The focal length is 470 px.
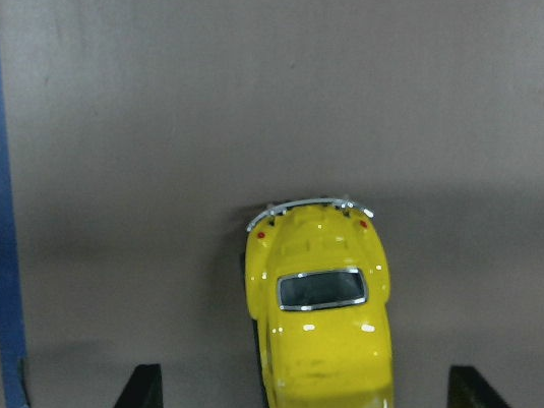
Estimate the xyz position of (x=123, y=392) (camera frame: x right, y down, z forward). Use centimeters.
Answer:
(-4.0, 5.1, 12.7)

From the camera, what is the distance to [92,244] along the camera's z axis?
16.8 centimetres

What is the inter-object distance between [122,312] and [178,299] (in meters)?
0.021

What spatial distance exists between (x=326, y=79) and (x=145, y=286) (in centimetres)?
9.7

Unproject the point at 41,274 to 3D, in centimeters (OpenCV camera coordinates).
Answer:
(-8.4, 2.5, 16.9)

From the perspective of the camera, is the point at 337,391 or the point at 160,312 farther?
the point at 160,312

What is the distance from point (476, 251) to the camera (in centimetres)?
17.1

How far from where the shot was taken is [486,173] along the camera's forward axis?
16.6 centimetres

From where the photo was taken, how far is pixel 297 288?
5.58 inches

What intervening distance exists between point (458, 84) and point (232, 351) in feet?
0.407

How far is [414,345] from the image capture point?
6.97 inches

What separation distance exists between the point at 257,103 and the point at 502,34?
0.084 metres

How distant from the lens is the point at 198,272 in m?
0.170

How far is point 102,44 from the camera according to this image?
156mm

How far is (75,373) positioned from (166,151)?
92 millimetres

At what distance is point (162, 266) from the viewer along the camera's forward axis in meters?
0.170

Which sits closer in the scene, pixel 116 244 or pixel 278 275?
pixel 278 275

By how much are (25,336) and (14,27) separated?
4.30 inches

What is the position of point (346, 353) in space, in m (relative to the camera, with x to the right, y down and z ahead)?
(0.022, 0.045, 0.141)

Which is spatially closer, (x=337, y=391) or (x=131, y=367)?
(x=337, y=391)

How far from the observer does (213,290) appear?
0.564 feet
